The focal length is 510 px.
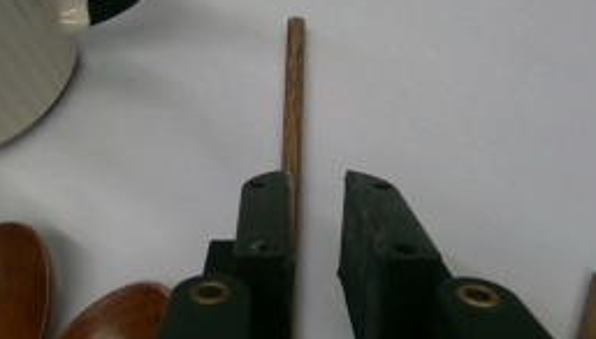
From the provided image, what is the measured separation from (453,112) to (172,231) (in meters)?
0.105

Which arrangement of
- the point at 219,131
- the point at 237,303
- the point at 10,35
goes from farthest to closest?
the point at 219,131, the point at 10,35, the point at 237,303

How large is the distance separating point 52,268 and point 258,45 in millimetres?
112

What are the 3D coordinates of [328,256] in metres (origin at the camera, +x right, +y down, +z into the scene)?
(0.009, 0.027, 0.156)

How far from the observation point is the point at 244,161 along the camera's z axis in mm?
173

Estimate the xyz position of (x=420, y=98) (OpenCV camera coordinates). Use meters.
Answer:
(0.044, -0.025, 0.185)

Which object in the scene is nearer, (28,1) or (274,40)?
(28,1)

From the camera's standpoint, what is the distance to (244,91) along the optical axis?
18.8cm

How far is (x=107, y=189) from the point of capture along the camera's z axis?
169mm

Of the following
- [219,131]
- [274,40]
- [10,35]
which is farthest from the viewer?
[274,40]

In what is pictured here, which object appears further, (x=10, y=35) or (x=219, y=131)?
(x=219, y=131)

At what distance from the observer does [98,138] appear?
0.179m

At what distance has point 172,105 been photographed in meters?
0.185

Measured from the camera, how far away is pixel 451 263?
0.506 feet

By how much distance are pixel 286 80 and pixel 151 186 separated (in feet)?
0.206

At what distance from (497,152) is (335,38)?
0.243 feet

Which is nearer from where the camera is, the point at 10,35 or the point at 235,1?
the point at 10,35

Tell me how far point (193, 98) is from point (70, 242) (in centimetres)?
6.7

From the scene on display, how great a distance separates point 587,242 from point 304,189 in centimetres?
8.7

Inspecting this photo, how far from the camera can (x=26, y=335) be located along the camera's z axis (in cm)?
13.8

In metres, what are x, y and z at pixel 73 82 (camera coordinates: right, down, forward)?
(-0.088, -0.034, 0.192)

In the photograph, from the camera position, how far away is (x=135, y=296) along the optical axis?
0.435 feet

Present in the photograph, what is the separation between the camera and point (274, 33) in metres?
0.202
